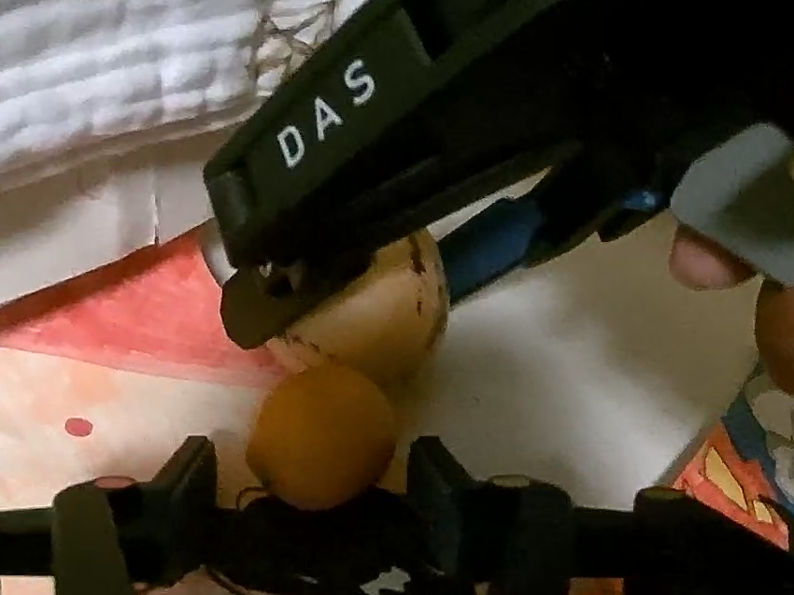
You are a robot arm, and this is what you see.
The width of the small orange seen at (x=322, y=439) is 3.4cm.
